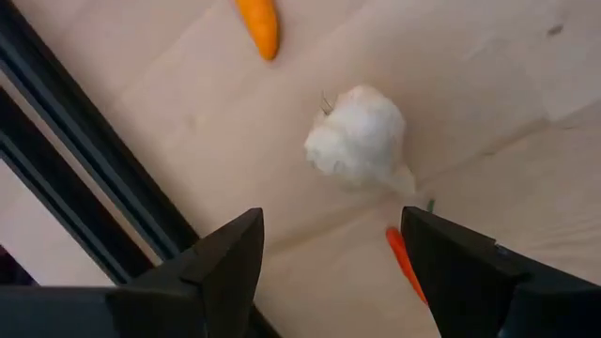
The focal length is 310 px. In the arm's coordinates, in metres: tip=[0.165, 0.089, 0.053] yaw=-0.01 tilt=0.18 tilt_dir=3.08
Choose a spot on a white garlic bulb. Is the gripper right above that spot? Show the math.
White garlic bulb: pixel (353, 144)
Going straight down, the gripper lands at: (343, 167)
Offset right in the picture ≈ 0.006 m
Offset up in the picture ≈ 0.023 m
Picture right, in the arm's axes = (cos(yaw), sin(yaw)) = (cos(-0.01), sin(-0.01)) = (1.000, -0.010)
Picture up, in the arm's axes = (-sin(yaw), cos(yaw)) = (0.010, 1.000)
Move = offset right × picture right + offset up × picture up = 0.006 × (1.000, -0.010) + 0.023 × (0.010, 1.000) = (0.006, 0.023) m
New position = tip + move = (0.165, 0.089) + (0.006, 0.023) = (0.171, 0.112) m
Distance to move = √(0.006² + 0.023²) = 0.024 m
Lined up (within 0.02 m)? 0.024 ≥ 0.02, so no
